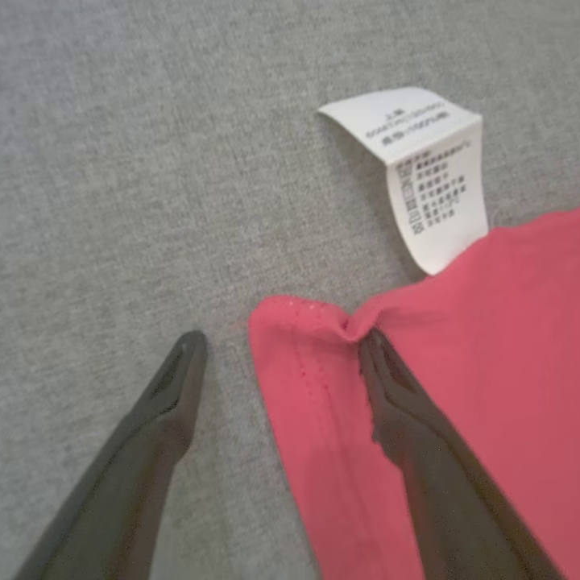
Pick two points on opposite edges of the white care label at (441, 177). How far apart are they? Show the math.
Actual size ≈ 4.9 cm
Edge pixels: (386, 91), (479, 237)
Size in pixels = √((479 - 386)² + (237 - 91)²) = 173 px
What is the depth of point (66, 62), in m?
0.099
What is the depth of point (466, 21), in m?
0.123
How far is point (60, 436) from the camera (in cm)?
9.3
